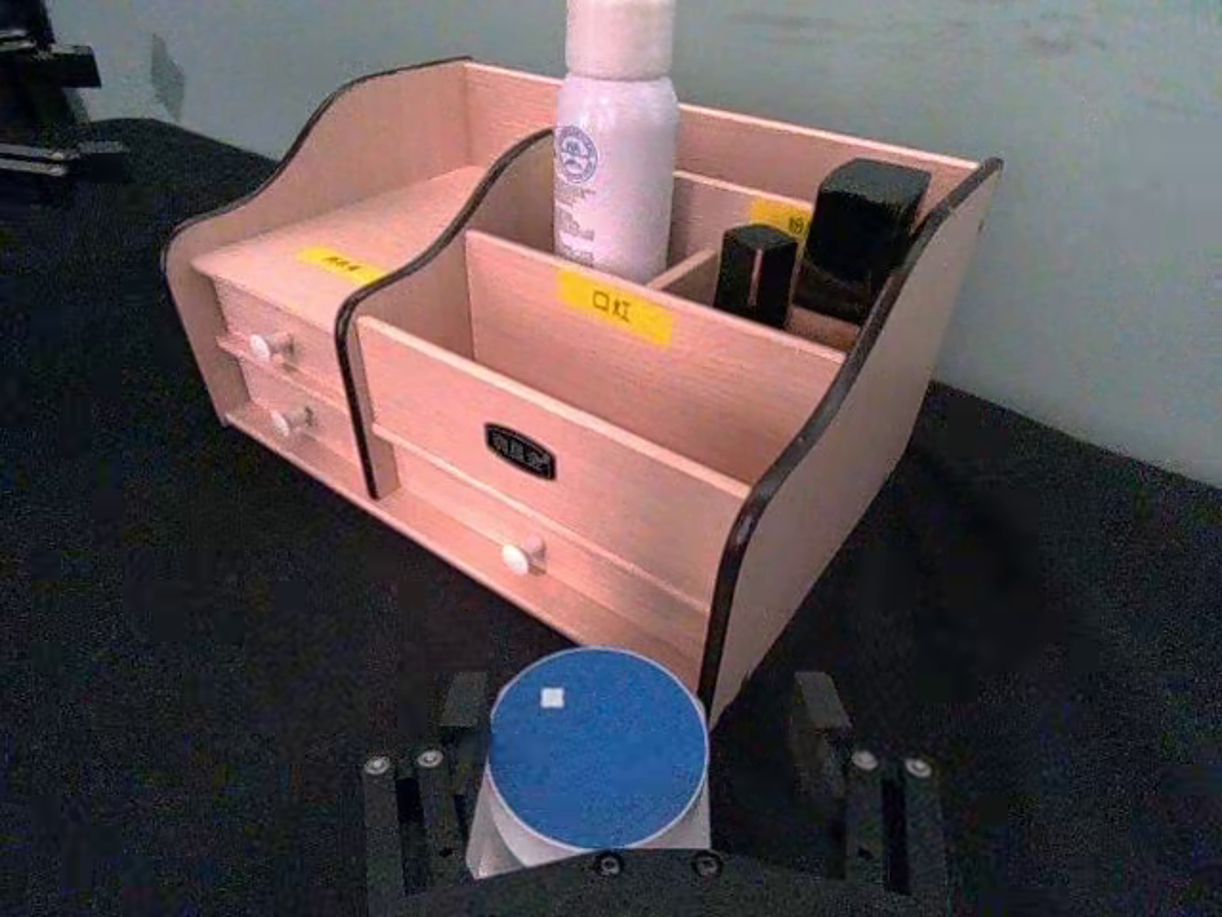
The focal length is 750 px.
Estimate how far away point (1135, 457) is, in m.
0.38
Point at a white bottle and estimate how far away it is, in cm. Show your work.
Pixel: (615, 155)
Edge pixels: (554, 141), (676, 141)
Size in the image = 676 - 554 = 122 px
True size ≈ 4.3 cm
Depth = focal length * true size / size in the image = 750 * 4.3 / 122 = 26.4 cm
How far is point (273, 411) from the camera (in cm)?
35.7
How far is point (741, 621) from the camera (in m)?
0.22
